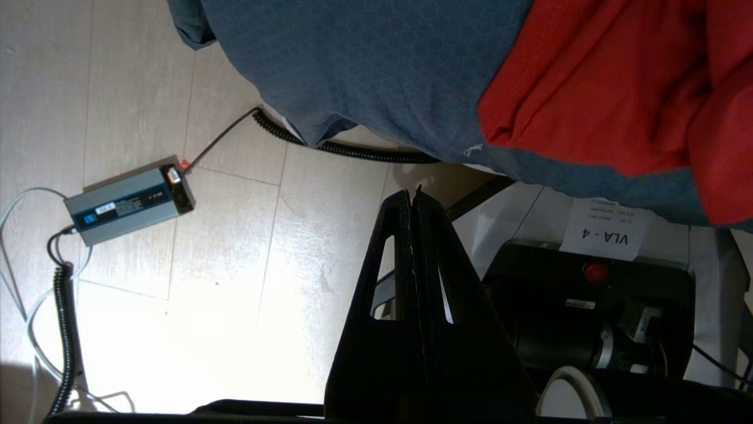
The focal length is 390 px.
> If air were blown at the garment near (x=618, y=93) from the outside inward toward the photo's middle, which way would the garment near (x=618, y=93) be pushed, left or right?
Options: left | right
left
> Seen through the back of a slide of this image, which side holds the garment near (x=618, y=93), right or left?
Options: right | left
left
